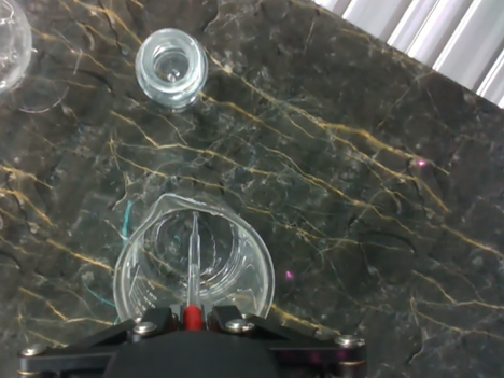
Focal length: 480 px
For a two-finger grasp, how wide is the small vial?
~4.3 cm
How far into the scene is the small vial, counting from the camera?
~34.4 cm
